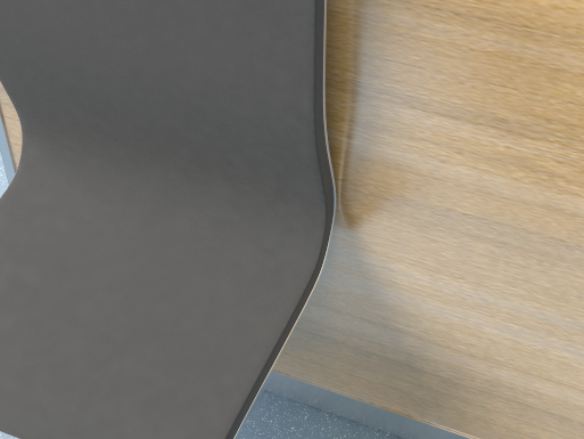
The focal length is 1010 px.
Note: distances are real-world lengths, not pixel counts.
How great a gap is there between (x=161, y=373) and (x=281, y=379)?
1.31 ft

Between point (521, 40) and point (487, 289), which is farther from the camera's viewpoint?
point (487, 289)

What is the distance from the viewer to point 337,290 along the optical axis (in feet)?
4.86

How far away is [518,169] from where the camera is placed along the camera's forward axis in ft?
3.98

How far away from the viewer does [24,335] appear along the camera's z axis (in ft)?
4.47

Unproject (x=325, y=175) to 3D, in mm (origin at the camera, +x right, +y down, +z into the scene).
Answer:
(43, -57, 1301)

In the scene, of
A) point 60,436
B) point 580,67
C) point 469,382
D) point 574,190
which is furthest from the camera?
point 469,382

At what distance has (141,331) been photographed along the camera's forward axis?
134 centimetres

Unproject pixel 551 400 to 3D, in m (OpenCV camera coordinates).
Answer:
(0.37, 0.26, 1.42)

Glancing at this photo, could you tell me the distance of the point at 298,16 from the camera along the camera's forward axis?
1.14 meters

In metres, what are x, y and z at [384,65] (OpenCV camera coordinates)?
(0.11, -0.18, 1.21)

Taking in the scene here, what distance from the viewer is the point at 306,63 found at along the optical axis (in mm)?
1173

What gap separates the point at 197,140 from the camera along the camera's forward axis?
1.35m

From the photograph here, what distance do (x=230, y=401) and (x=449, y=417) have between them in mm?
432

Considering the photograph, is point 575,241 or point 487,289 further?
point 487,289

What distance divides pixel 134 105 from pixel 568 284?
24.1 inches

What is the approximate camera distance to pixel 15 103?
148 centimetres

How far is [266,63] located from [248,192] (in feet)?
0.80

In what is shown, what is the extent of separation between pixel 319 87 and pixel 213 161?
24cm

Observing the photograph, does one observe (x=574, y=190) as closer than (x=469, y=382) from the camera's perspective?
Yes

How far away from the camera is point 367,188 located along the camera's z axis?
1340 mm

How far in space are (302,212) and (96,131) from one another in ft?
1.05

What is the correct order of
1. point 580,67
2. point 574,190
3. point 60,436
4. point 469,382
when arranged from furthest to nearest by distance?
point 469,382, point 60,436, point 574,190, point 580,67
